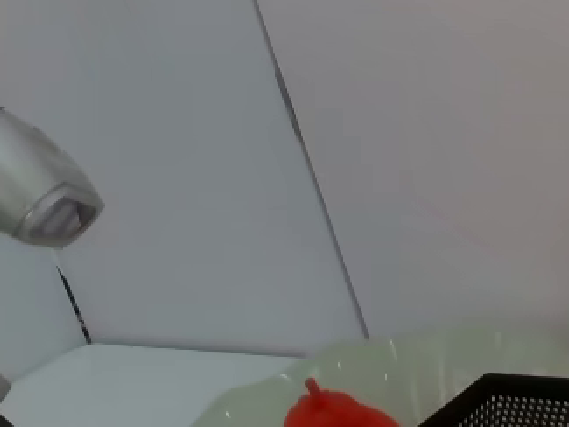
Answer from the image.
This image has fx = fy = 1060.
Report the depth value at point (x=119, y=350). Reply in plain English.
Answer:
Measured from the camera, point (x=119, y=350) is 98.9 cm away.
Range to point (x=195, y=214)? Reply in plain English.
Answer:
Point (x=195, y=214) is at a depth of 84.0 cm.
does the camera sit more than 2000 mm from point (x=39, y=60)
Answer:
nope
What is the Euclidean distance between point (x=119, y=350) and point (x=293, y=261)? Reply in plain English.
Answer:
distance from point (x=119, y=350) to point (x=293, y=261) is roughly 28.4 cm
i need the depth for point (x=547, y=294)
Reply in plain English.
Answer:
The z-distance from the camera to point (x=547, y=294) is 62.1 cm.
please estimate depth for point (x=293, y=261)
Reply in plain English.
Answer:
The z-distance from the camera to point (x=293, y=261) is 77.6 cm.
